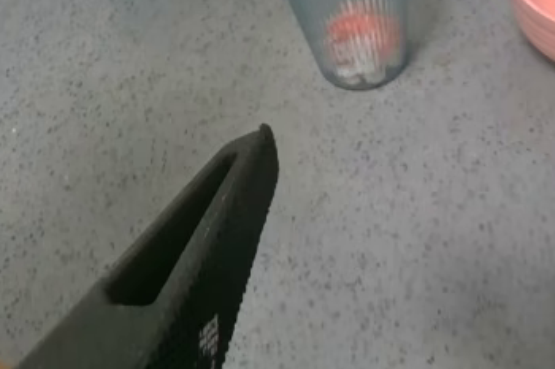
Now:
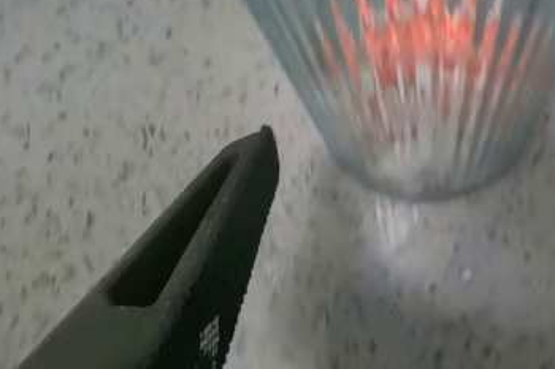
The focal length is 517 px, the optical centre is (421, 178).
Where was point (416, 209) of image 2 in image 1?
[355, 94]
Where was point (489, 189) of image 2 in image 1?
[386, 86]
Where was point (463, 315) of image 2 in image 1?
[370, 130]
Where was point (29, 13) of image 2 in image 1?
[189, 21]
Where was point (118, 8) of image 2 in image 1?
[229, 18]
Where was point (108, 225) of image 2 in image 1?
[228, 102]
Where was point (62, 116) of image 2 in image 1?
[207, 62]
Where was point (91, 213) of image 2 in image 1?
[221, 98]
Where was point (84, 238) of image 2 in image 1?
[219, 107]
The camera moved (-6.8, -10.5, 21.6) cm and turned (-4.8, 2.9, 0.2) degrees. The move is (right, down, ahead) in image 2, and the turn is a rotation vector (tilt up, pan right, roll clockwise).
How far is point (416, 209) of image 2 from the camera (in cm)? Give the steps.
Match in image 1: (355, 94)
Lens distortion: small
With the camera's turn undone = (355, 94) rotated by (4.8, -2.9, -0.2) degrees = (326, 48)
Shift in y = 48 − 209 = -161 px
Pixels from centre = 48 − 178 = -130 px
Depth = (focal length × move down − pixels from centre × move ahead) ÷ shift = (517 × (-10.5) − (-130) × 21.6) ÷ (-161) = (-5428.5 − (-2808)) ÷ (-161) = -2620.5 ÷ (-161) = 16.3 cm
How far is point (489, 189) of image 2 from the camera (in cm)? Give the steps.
Match in image 1: (386, 86)
Lens distortion: small
With the camera's turn undone = (386, 86) rotated by (4.8, -2.9, -0.2) degrees = (358, 40)
Shift in y = 40 − 189 = -149 px
Pixels from centre = 40 − 178 = -138 px
Depth = (focal length × move down − pixels from centre × move ahead) ÷ shift = (517 × (-10.5) − (-138) × 21.6) ÷ (-149) = (-5428.5 − (-2980.8)) ÷ (-149) = -2447.7 ÷ (-149) = 16.4 cm
